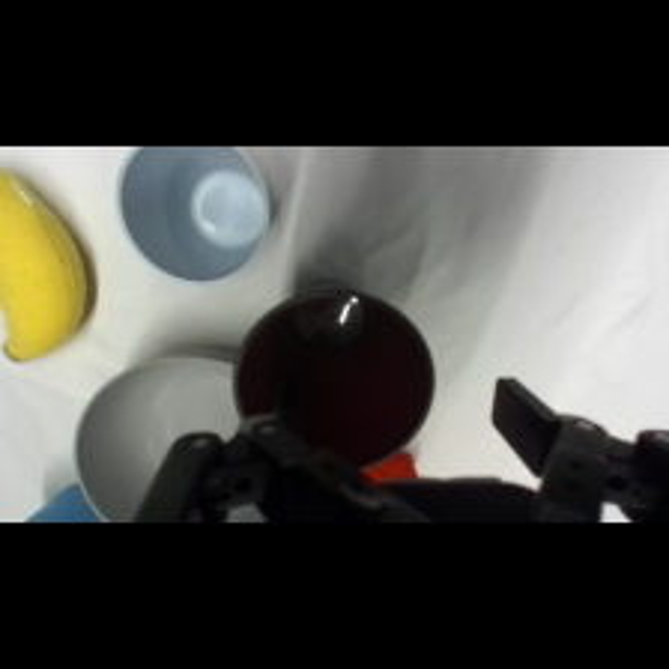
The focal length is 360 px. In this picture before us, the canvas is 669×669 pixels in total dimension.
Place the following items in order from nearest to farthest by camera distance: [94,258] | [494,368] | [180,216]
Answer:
[180,216], [94,258], [494,368]

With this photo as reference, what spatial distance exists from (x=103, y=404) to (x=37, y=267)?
0.099 metres

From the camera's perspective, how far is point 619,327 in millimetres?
296

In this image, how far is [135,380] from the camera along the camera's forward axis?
0.260m

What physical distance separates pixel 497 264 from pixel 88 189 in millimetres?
304

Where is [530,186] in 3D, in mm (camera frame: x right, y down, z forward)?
(140, -110, 260)

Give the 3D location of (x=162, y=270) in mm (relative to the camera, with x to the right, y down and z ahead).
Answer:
(-94, -37, 196)

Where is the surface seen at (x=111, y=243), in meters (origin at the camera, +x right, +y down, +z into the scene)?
(-0.166, -0.071, 0.268)

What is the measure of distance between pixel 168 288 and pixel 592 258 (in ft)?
1.075

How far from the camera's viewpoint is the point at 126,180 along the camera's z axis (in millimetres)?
186

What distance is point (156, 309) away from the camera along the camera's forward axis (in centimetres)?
28.5

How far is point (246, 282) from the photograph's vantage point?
0.279 meters

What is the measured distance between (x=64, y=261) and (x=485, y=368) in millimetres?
326

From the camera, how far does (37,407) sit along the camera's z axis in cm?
31.2

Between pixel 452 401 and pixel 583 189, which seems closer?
pixel 583 189

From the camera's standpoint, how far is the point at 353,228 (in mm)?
267

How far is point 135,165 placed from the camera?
18.7 cm

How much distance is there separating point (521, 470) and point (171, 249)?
13.77 inches

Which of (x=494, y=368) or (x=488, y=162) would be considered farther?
(x=494, y=368)

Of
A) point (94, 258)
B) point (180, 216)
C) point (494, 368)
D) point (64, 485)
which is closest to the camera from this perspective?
point (180, 216)

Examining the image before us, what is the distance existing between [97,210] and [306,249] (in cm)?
15.3

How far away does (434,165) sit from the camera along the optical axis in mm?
254
